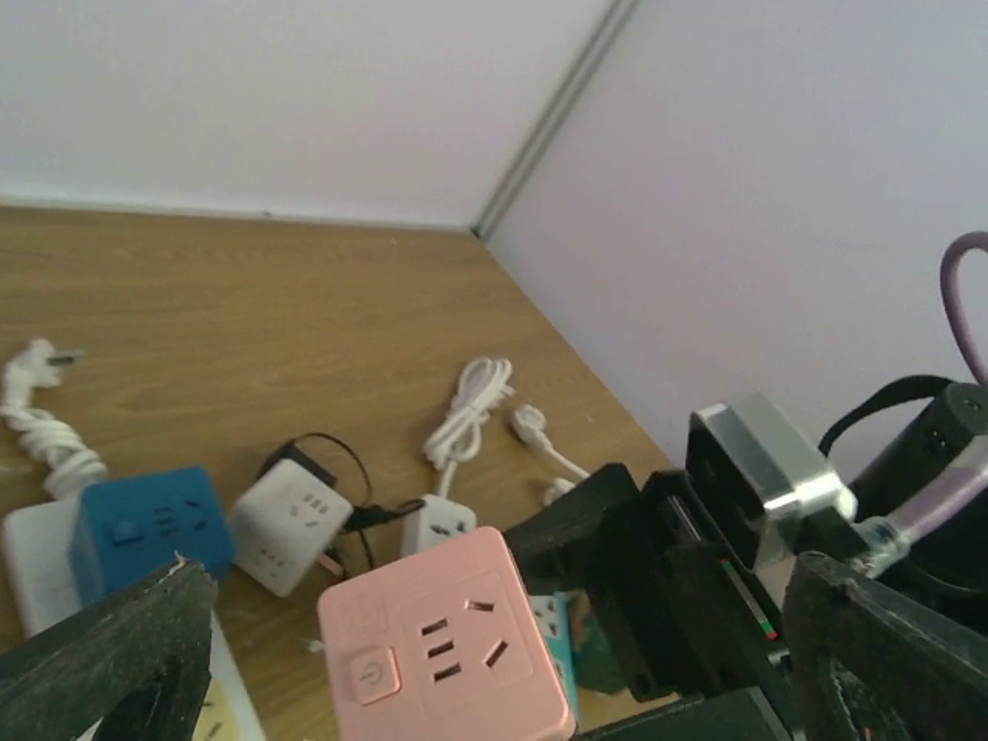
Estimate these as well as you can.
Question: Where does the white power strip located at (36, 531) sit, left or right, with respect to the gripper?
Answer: left

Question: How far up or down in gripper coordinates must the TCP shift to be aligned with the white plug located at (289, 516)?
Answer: 166 mm down

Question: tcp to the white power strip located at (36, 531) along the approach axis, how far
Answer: 181 mm

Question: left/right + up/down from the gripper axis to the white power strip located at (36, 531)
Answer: 243 mm left, 140 mm down

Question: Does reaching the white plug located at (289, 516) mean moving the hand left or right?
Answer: left

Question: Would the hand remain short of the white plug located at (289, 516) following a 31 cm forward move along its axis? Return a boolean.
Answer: false

